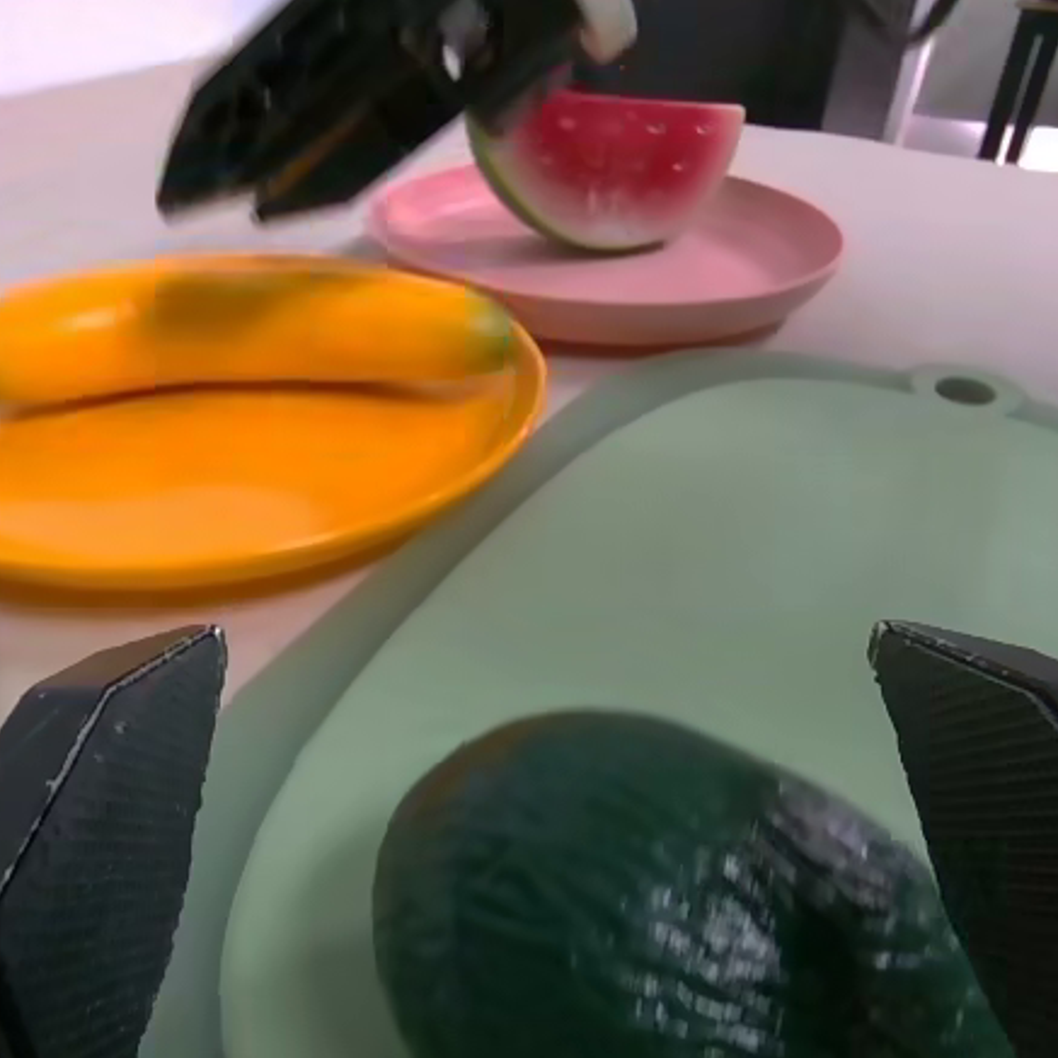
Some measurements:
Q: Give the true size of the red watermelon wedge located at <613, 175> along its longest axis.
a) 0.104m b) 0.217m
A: a) 0.104m
